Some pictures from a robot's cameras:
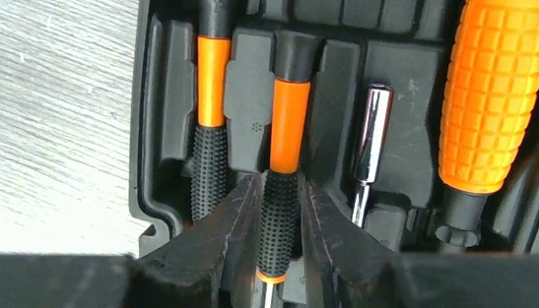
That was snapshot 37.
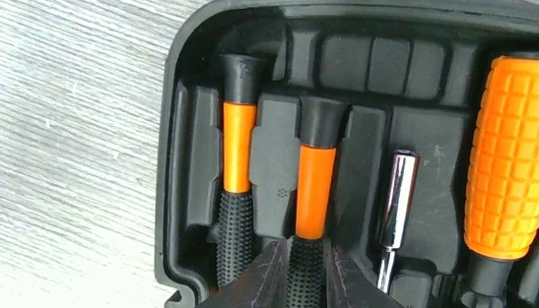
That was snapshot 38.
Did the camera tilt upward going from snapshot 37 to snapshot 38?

yes

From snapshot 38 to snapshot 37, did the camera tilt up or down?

down

